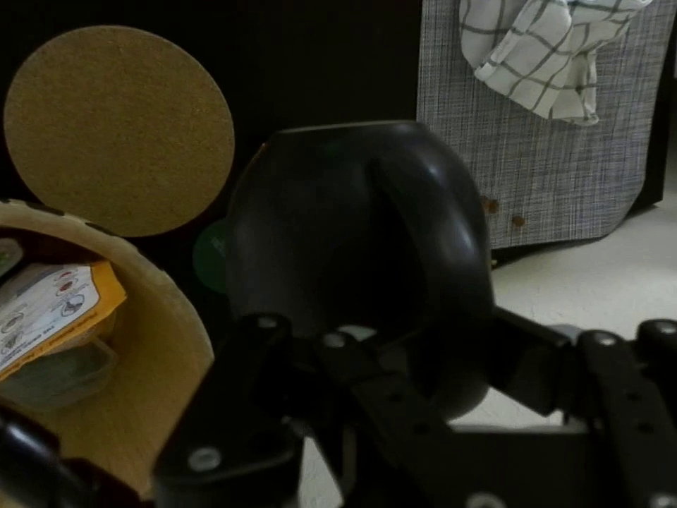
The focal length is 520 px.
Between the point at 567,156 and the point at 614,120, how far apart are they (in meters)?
0.074

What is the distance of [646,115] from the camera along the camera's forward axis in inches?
25.21

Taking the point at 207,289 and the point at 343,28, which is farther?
the point at 207,289

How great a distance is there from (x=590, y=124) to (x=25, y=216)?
0.576 metres

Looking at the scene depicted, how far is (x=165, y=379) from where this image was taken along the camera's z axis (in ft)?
1.510

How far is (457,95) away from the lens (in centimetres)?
54.9

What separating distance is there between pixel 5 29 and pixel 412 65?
35.4cm

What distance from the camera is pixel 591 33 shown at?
49.6 centimetres

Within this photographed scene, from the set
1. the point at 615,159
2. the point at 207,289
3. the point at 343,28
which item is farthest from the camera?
the point at 615,159

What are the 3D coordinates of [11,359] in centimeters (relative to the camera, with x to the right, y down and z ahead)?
(-17.4, 5.6, 28.0)

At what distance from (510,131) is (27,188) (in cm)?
49.4

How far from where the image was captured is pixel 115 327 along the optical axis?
0.508 meters

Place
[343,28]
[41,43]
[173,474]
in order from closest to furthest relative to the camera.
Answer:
[173,474] → [41,43] → [343,28]

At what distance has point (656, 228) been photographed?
2.322 ft

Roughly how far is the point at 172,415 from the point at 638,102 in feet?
2.075

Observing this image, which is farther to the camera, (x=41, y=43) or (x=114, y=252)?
(x=41, y=43)

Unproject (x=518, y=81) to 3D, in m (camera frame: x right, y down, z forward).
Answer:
(0.177, -0.170, 0.505)

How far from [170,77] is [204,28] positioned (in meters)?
0.052

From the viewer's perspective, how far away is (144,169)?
48.5cm

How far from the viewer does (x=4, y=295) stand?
37.7 centimetres

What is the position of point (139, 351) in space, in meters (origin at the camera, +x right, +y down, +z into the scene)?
(-0.186, 0.091, 0.489)

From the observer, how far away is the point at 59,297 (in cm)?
30.9
